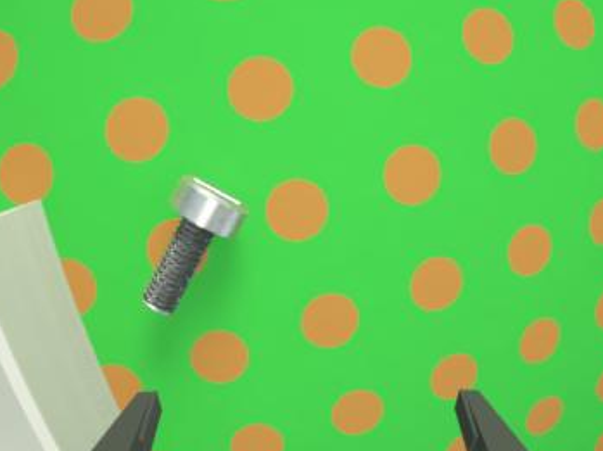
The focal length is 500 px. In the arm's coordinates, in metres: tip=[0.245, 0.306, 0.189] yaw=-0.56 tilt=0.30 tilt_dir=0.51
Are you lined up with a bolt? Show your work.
Bolt: pixel (192, 239)
Going straight down, the gripper lands at: (270, 274)
Offset right in the picture ≈ -0.032 m
Offset up in the picture ≈ 0.023 m
Picture right, in the arm's axes = (cos(yaw), sin(yaw)) = (cos(-0.56), sin(-0.56)) = (0.847, -0.531)
Picture up, in the arm's axes = (-sin(yaw), cos(yaw)) = (0.531, 0.847)
Move = offset right * picture right + offset up * picture up = -0.032 * (0.847, -0.531) + 0.023 * (0.531, 0.847) = (-0.015, 0.036) m
Target = tip + move = (0.245, 0.306) + (-0.015, 0.036) = (0.230, 0.342) m
Length of the move = sqrt((-0.015)^2 + 0.036^2) = 0.039 m
Lined up (within 0.02 m)? 0.039 >= 0.02, so no
